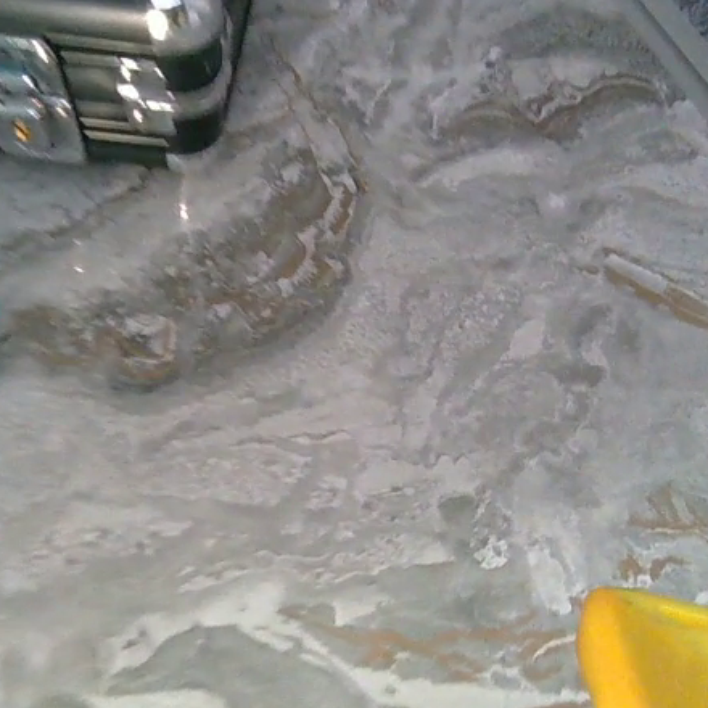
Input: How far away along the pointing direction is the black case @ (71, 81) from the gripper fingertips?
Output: About 11.2 centimetres
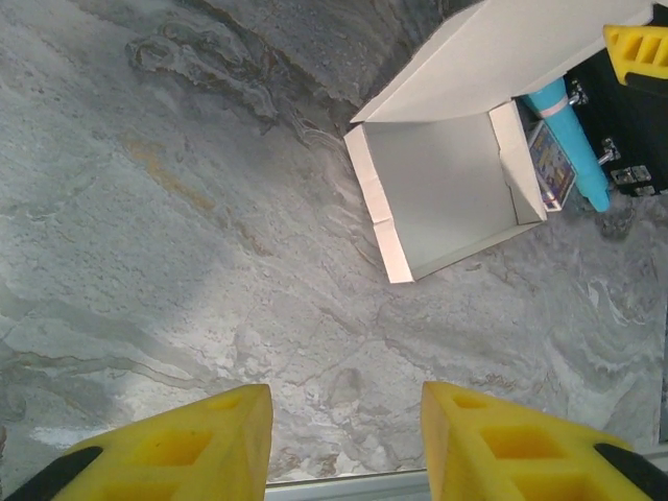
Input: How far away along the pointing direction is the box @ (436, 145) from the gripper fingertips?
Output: About 33.3 centimetres
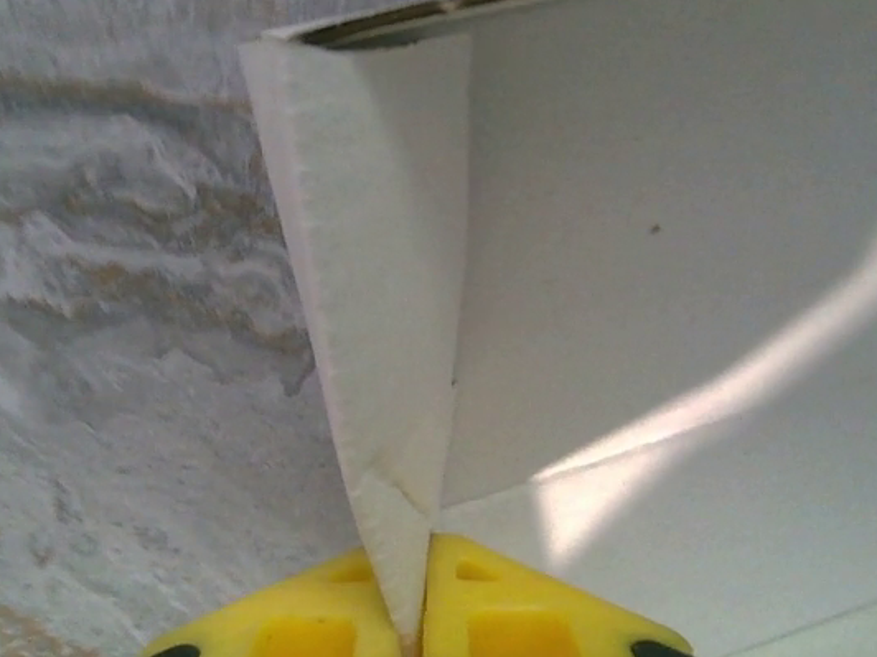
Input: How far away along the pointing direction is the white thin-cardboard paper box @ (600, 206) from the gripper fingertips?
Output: About 7.7 centimetres
